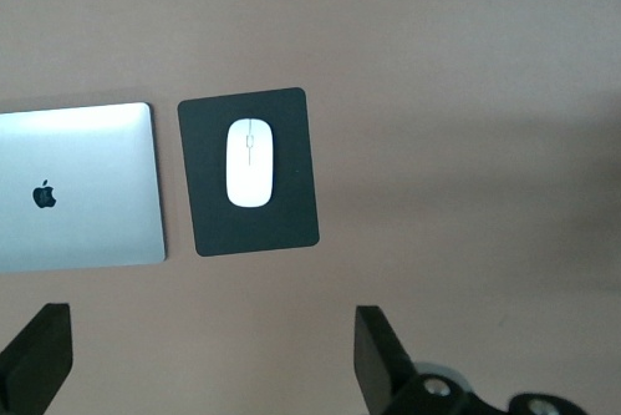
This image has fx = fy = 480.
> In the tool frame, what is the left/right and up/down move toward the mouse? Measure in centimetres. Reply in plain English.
Needs 1.9 cm right and 0.4 cm up to point at the mouse.
